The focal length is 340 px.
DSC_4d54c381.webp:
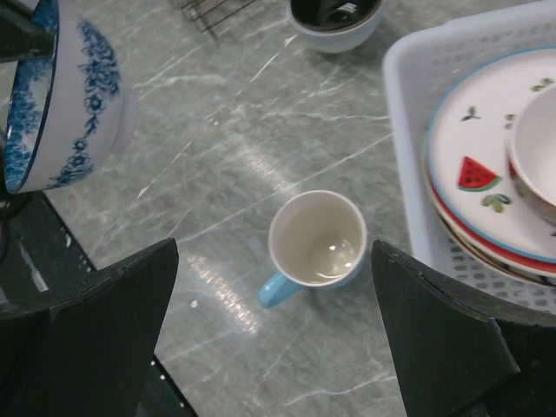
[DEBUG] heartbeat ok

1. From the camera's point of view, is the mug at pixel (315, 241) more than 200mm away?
Yep
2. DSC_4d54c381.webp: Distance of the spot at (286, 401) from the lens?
346mm
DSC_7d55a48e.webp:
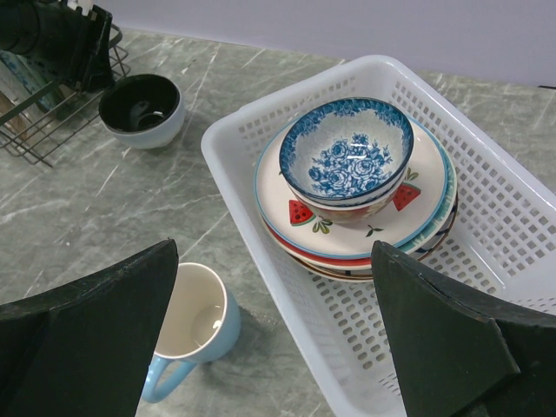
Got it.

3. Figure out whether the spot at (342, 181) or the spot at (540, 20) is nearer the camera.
The spot at (342, 181)
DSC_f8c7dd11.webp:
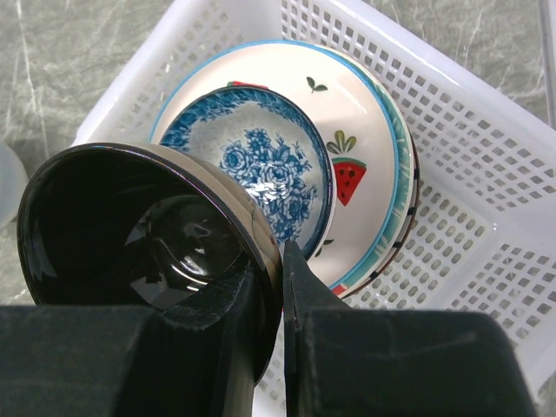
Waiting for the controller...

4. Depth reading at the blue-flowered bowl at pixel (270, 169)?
233mm
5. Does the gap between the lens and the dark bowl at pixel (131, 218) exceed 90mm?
Yep
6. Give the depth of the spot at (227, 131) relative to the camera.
225mm
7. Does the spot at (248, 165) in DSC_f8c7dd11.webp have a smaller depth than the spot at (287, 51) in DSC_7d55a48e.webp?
Yep
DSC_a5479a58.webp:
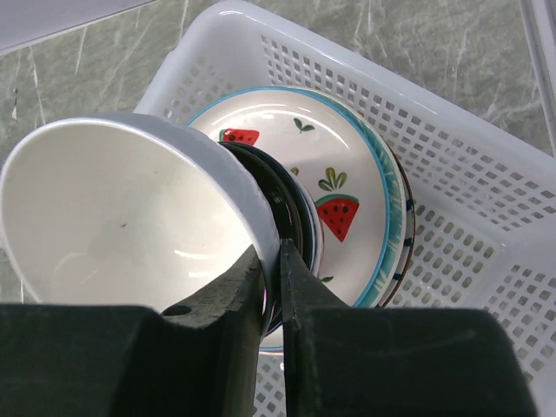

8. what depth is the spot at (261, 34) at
267mm
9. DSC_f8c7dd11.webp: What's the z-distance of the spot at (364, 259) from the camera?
235mm
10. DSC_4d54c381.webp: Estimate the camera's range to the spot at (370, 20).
393mm
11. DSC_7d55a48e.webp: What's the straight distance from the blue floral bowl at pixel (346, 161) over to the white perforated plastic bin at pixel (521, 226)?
183mm
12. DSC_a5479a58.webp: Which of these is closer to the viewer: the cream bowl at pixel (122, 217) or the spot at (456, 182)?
The cream bowl at pixel (122, 217)
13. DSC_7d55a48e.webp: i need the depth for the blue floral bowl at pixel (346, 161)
349mm
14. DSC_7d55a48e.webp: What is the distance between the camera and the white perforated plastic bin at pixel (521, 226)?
332mm
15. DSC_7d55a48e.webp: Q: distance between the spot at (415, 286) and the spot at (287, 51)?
601mm
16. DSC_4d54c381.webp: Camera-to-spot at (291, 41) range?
492mm
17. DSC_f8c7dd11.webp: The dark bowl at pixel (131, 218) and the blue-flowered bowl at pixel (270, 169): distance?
98mm
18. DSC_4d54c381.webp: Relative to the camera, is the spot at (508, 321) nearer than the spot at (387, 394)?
Yep
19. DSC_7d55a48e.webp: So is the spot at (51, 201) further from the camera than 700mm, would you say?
Nope
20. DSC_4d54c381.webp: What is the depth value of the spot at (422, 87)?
353mm
